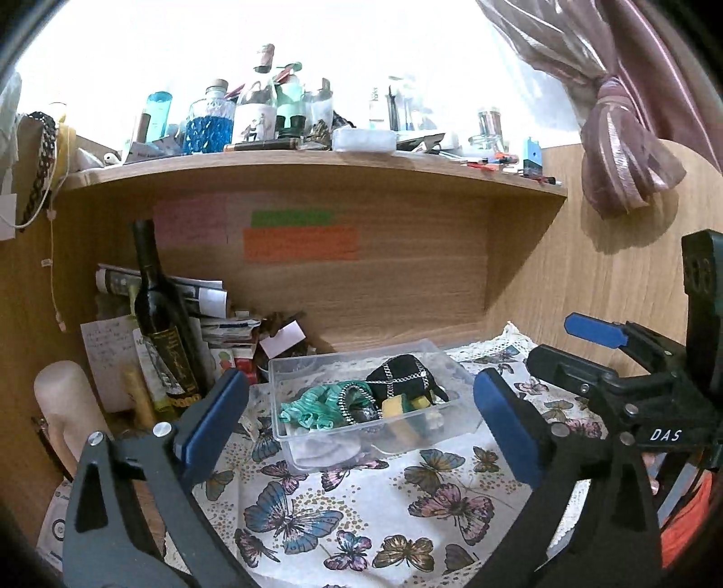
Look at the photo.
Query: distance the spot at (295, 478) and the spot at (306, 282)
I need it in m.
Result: 0.337 m
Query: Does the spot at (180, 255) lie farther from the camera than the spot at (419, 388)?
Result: Yep
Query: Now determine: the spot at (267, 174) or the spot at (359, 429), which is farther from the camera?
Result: The spot at (267, 174)
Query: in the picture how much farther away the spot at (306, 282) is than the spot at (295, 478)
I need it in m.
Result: 0.250 m
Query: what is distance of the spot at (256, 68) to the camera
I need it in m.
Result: 0.244 m
